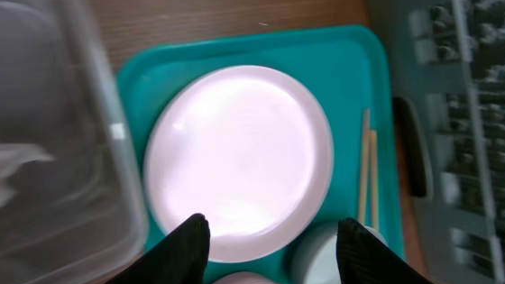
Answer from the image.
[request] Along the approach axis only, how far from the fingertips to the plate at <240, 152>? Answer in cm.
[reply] Approximately 17.6 cm.
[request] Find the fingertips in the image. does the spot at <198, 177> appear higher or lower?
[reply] Higher.
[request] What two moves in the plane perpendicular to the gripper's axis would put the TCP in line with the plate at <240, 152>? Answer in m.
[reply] Left: 0.033 m / down: 0.079 m.
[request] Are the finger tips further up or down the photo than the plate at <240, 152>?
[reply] Down.
